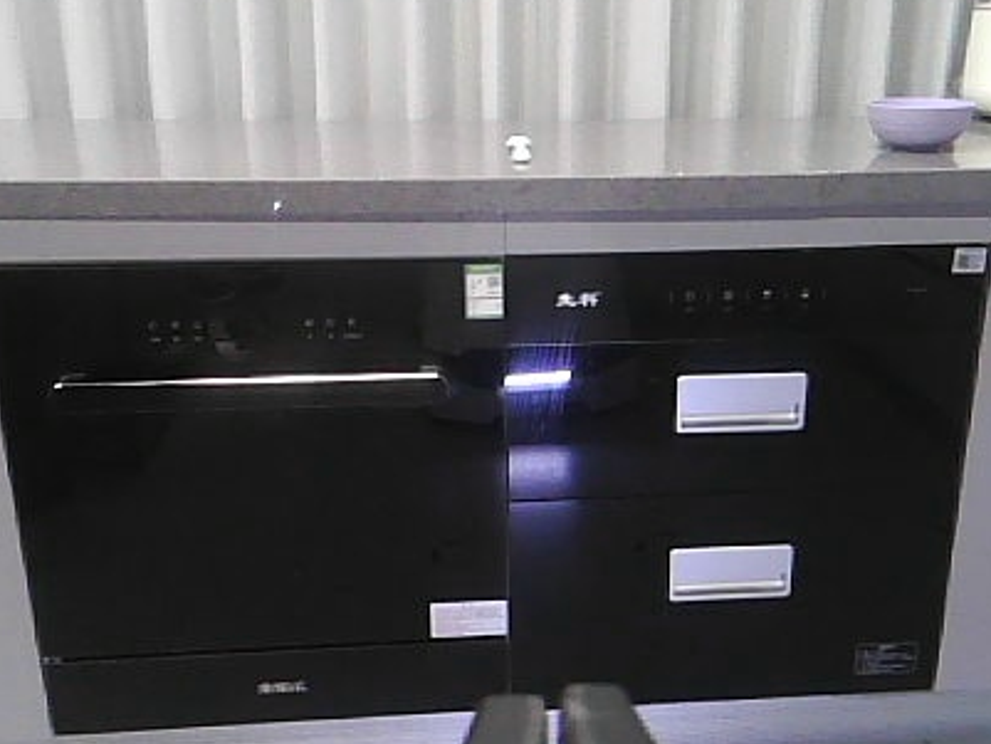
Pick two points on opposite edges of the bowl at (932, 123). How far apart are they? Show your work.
True span ~ 11.8 cm
Edges: (871, 123), (967, 123)
Span in the image = 967 - 871 = 96 px
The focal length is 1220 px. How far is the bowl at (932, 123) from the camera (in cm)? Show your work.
Depth = focal length * true span / span in the image = 1220 * 11.8 / 96 = 150.0 cm
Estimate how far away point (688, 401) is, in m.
1.50
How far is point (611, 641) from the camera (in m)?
1.62
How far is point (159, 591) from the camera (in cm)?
149.8
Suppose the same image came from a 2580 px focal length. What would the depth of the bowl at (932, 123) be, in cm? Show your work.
Depth = focal length * true span / span in the image = 2580 * 11.8 / 96 = 317.1 cm
